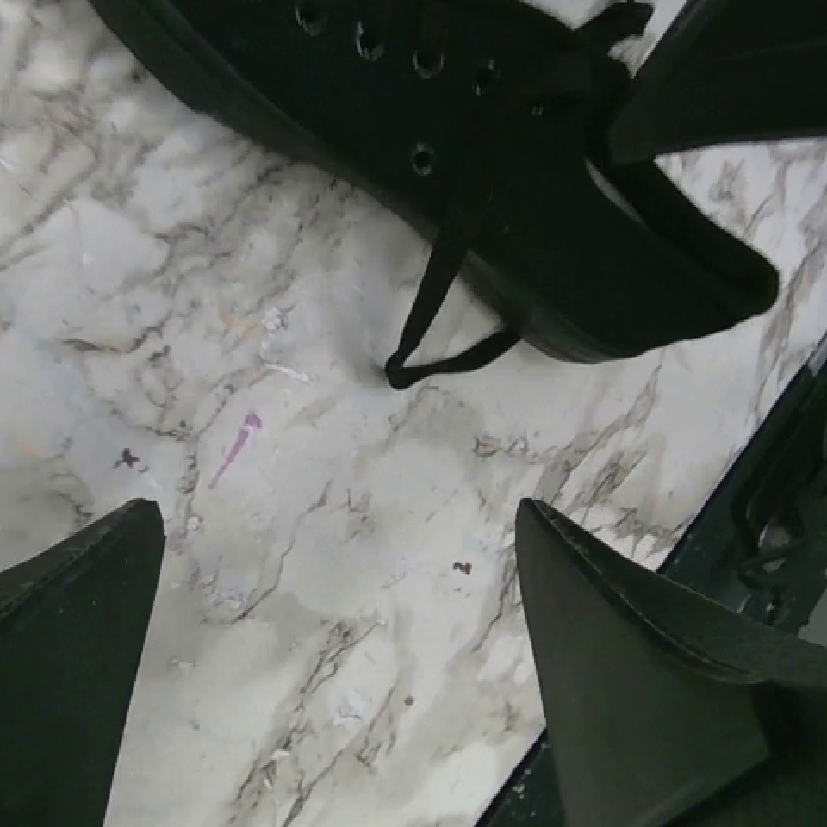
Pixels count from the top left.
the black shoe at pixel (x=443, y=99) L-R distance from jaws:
right 29 millimetres
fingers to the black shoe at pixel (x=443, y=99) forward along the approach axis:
130 millimetres
